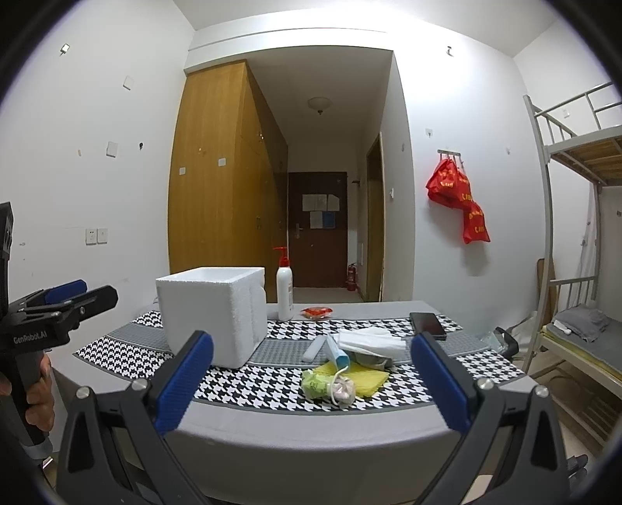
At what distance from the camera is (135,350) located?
15.42 inches

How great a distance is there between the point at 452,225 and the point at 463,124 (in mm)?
836

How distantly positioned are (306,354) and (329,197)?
384.3 centimetres

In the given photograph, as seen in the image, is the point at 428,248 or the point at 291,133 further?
the point at 291,133

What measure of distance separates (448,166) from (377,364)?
1497 millimetres

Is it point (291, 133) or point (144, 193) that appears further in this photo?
point (291, 133)

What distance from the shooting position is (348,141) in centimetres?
376.1

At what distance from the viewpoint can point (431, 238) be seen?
1.450m

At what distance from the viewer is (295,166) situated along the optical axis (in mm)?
3989

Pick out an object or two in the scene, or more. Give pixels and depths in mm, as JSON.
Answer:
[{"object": "foam box", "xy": [212, 315], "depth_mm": 369}, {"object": "desk", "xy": [296, 431], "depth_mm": 241}]

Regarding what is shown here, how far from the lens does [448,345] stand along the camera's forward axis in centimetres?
43.7

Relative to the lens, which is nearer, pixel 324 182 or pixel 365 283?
pixel 365 283

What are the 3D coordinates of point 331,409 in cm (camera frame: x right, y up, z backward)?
(2.8, -19.8, -28.2)

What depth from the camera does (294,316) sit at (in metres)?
0.665

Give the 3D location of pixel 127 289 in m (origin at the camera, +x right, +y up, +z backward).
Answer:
(-1.185, -0.161, -1.193)

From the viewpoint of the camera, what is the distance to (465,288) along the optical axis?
1.471 meters

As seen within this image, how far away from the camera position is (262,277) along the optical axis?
1.689 feet

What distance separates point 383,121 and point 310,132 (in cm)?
173.9
